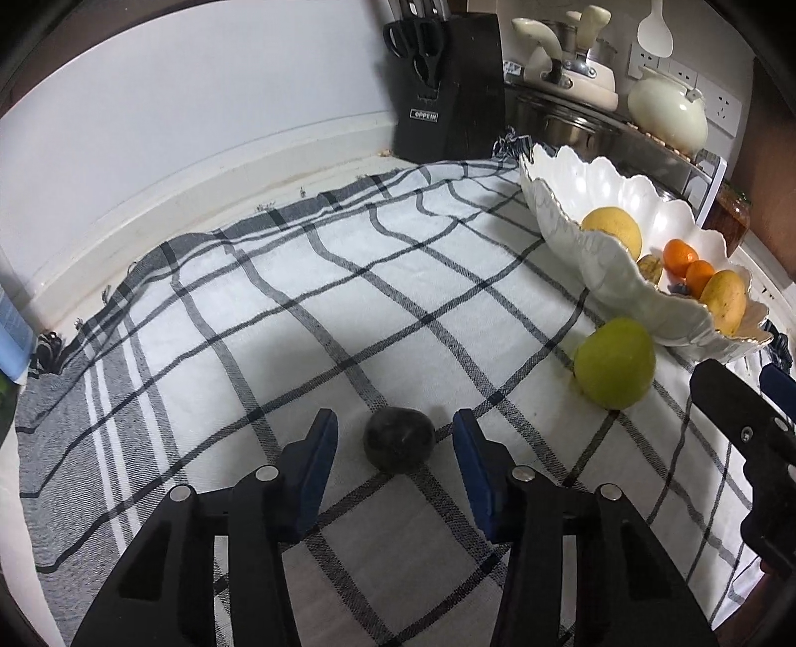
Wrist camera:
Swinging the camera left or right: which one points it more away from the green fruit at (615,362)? left
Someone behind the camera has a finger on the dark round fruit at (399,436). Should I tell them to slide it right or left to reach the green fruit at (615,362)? right
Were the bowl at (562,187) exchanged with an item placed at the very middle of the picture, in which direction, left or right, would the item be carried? right
